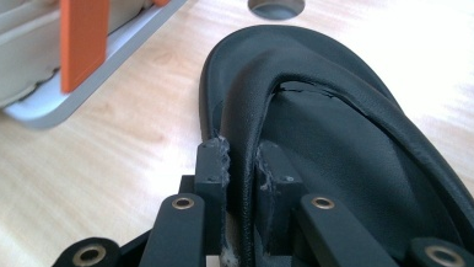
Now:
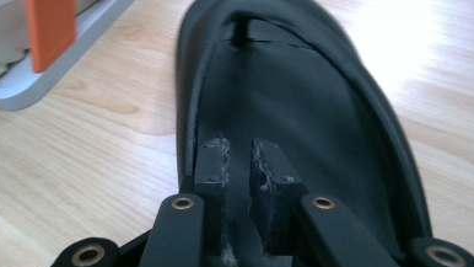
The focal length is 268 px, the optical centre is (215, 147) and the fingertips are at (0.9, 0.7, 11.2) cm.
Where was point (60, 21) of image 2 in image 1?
[92, 43]
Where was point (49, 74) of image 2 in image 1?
[76, 95]
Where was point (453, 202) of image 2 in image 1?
out of view
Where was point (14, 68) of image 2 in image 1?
[42, 86]
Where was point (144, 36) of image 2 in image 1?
[173, 60]
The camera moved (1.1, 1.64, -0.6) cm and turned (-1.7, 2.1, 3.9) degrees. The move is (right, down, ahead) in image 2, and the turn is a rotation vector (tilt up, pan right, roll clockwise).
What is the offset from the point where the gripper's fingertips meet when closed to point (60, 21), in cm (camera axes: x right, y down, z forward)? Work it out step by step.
Same point in image 1: (92, 43)
Lens distortion: small
Without the rotation = (92, 43) rotated by (1.7, -2.1, -3.9) degrees = (71, 41)
Disparity in y = 41 - 21 = 20 px
Pixels from centre = 41 - 147 = -106 px
Depth = (focal length * move down - pixels from centre * move ahead) / disparity = (268 * 1.64 - (-106) * (-0.6)) / 20 = (439.52 - 63.6) / 20 = 375.92 / 20 = 18.8 cm
Right of the camera = (x - centre x) * depth / focal length = (60 - 215) * 18.8 / 268 = -10.9 cm
Down from the camera = (y - centre y) * depth / focal length = (21 - 147) * 18.8 / 268 = -8.8 cm
From the fingertips = (right, down, depth) - fingertips = (-10.9, -8.8, 18.8) - (0.9, 0.7, 11.2) = (-11.8, -9.5, 7.6) cm
If I closed now, would that point be between the fingertips? no
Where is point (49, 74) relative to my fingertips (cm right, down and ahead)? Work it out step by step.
Same point in image 1: (76, 95)
Lens distortion: small
Without the rotation = (76, 95) rotated by (1.7, -2.1, -3.9) degrees = (59, 96)
Disparity in y = 96 - 74 = 22 px
Pixels from centre = 96 - 147 = -51 px
Depth = (focal length * move down - pixels from centre * move ahead) / disparity = (268 * 1.64 - (-51) * (-0.6)) / 22 = (439.52 - 30.6) / 22 = 408.92 / 22 = 18.6 cm
Right of the camera = (x - centre x) * depth / focal length = (49 - 215) * 18.6 / 268 = -11.5 cm
Down from the camera = (y - centre y) * depth / focal length = (74 - 147) * 18.6 / 268 = -5.1 cm
From the fingertips = (right, down, depth) - fingertips = (-11.5, -5.1, 18.6) - (0.9, 0.7, 11.2) = (-12.4, -5.8, 7.4) cm
If I closed now, would that point be between the fingertips? no
